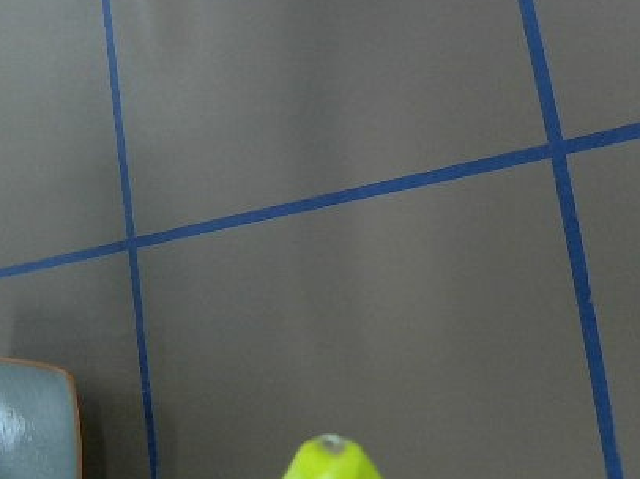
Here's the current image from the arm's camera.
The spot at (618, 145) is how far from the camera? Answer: Around 477 mm
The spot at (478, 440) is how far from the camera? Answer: Around 527 mm
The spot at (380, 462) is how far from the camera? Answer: Around 566 mm
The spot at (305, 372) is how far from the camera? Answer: Around 598 mm
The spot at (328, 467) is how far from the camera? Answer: Around 131 mm
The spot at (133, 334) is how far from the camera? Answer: Around 694 mm
